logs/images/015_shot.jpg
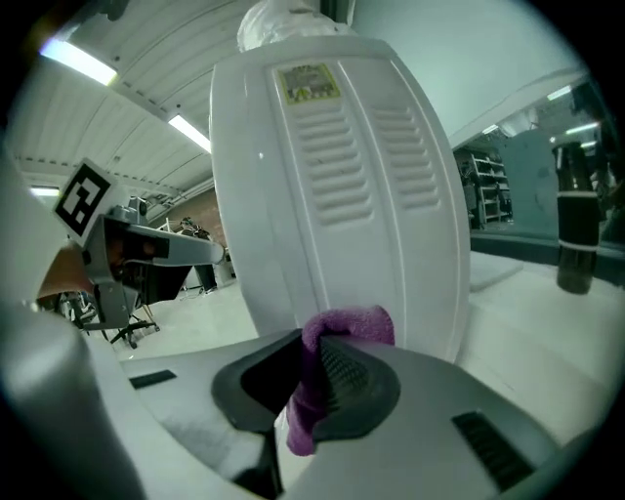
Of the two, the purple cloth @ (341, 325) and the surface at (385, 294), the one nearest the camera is the purple cloth @ (341, 325).
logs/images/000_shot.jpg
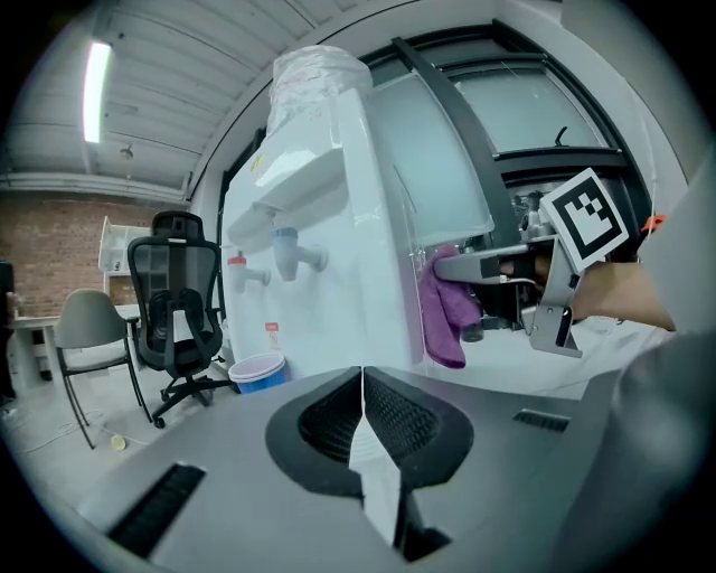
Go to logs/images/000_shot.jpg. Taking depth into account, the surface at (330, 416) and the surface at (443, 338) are 14.6 cm apart.
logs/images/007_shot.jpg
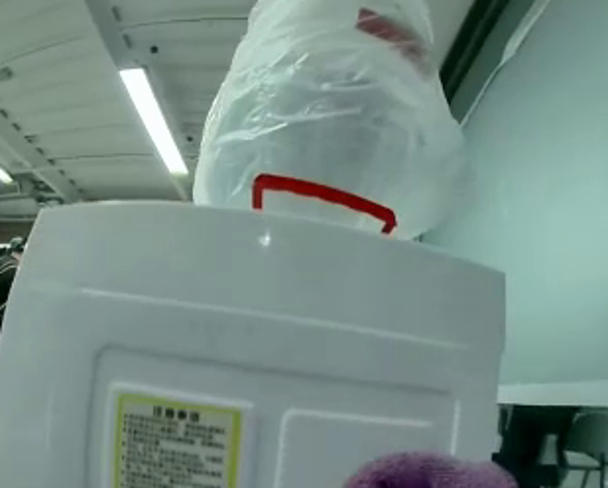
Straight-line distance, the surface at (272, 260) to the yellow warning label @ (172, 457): 10.2 cm.
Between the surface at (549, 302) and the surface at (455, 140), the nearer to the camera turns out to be the surface at (455, 140).
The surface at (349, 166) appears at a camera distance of 22.5 cm.
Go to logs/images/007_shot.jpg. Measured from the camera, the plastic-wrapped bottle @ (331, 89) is 23.5 cm away.
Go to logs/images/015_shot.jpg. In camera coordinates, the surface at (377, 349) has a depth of 7.0 cm.
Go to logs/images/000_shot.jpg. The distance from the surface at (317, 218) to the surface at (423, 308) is 16.2 cm.
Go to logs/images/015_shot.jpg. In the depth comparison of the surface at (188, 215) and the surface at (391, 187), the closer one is the surface at (391, 187).
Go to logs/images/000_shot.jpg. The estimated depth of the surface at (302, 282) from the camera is 19.5 cm.
